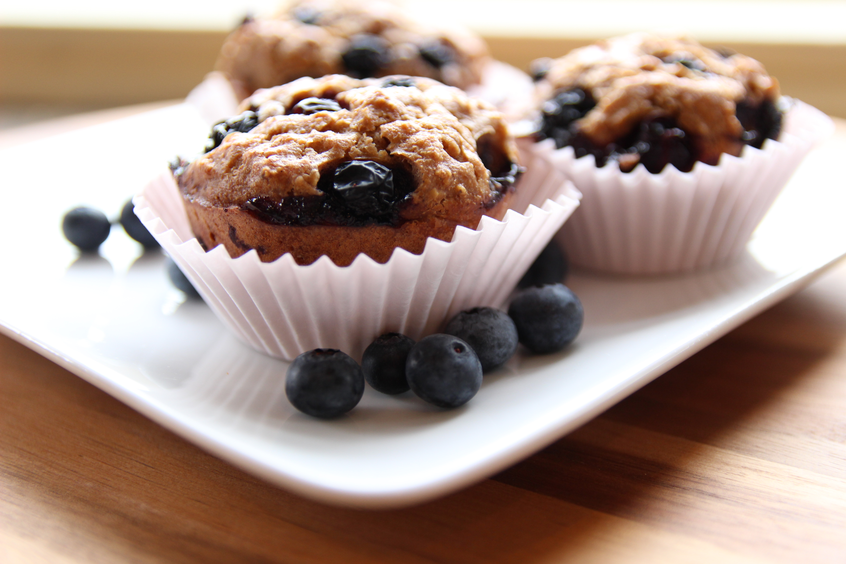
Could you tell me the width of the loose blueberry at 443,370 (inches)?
To fit around the loose blueberry at 443,370, the fingers should spread 0.5 in.
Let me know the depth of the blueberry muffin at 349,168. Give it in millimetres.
From where the picture was taken, the blueberry muffin at 349,168 is about 181 mm away.
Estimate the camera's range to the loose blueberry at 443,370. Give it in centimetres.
The distance between the lens and the loose blueberry at 443,370 is 17.2 cm.
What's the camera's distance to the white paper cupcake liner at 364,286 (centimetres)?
The depth of the white paper cupcake liner at 364,286 is 18.2 cm.
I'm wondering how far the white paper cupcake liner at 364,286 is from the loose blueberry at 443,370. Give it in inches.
The distance of the loose blueberry at 443,370 from the white paper cupcake liner at 364,286 is about 0.9 in.
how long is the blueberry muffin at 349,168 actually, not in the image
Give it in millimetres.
The maximum extent of the blueberry muffin at 349,168 is roughly 62 mm.
